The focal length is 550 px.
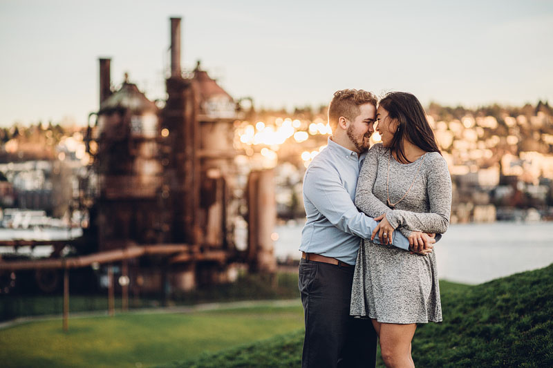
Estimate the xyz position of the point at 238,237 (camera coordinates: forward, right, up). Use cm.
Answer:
(3422, -233, -333)

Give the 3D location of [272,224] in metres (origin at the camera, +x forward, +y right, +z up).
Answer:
(27.55, -0.19, -2.03)

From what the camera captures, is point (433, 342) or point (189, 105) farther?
point (189, 105)

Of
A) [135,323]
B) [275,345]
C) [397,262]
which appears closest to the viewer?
[397,262]

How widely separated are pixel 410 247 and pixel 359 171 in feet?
2.46

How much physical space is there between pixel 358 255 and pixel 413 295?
18.6 inches

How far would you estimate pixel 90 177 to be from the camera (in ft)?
105

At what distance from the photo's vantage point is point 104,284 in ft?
95.1

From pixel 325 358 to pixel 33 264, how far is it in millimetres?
15200

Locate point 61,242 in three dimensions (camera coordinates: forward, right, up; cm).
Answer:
(2747, -1068, -291)

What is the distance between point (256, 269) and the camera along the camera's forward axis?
27250 millimetres

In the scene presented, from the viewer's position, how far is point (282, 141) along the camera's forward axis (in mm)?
20062

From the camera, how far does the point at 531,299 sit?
6.61 m

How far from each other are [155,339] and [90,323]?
2590 mm

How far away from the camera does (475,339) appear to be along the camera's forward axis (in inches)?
256

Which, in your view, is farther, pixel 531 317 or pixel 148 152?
pixel 148 152

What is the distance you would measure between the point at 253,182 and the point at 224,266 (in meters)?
4.52

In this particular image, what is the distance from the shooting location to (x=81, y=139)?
30.8 meters

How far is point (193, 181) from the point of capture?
2730cm

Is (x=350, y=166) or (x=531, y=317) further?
(x=531, y=317)

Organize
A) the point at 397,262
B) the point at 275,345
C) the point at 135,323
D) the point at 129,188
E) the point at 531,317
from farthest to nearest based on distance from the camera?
the point at 129,188 > the point at 135,323 > the point at 275,345 > the point at 531,317 > the point at 397,262

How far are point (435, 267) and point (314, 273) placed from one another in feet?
2.87

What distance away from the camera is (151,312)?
1908 cm
